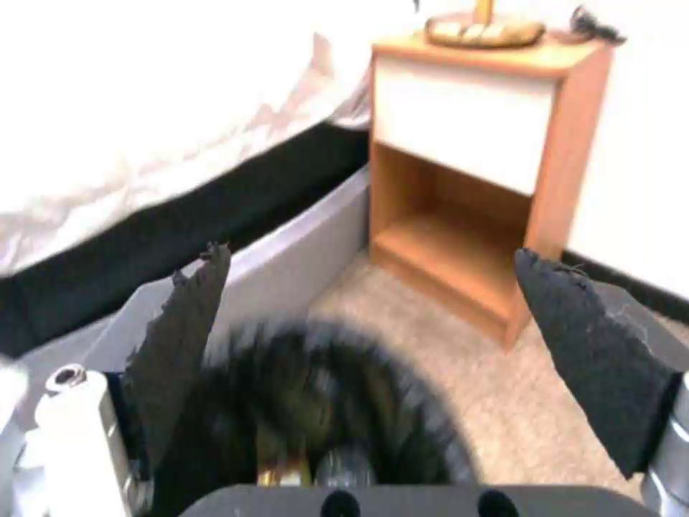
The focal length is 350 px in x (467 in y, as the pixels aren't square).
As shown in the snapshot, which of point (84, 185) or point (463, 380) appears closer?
point (84, 185)

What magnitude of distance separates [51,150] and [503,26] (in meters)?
0.720

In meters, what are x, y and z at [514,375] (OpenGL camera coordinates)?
(0.343, -0.176, -0.697)

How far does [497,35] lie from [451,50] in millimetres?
79

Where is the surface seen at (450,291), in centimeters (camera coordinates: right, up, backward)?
(24.5, -5.8, -80.5)

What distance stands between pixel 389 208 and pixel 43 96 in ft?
2.322

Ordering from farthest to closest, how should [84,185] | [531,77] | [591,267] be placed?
[591,267]
[531,77]
[84,185]

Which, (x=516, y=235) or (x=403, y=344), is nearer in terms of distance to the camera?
(x=403, y=344)

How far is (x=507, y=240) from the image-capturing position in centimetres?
89.6

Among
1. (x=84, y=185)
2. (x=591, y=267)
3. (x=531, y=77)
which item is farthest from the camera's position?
(x=591, y=267)

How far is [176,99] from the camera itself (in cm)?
51.5

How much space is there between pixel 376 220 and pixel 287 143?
11.74 inches

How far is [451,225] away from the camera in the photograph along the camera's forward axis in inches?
37.87

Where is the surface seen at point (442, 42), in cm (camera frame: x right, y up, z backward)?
(18.9, 31.3, -66.9)

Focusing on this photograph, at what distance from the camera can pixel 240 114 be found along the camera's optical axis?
59.1 cm

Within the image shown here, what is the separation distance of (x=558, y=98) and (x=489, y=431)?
0.431 metres

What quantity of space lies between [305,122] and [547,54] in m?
0.434

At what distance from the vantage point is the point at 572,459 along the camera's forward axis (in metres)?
0.574

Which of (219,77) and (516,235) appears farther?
(516,235)

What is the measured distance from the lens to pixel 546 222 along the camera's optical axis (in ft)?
2.240

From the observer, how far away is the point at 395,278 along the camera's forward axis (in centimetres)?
91.3

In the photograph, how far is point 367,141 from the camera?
0.893 meters

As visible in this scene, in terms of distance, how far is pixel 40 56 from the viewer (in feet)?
1.340
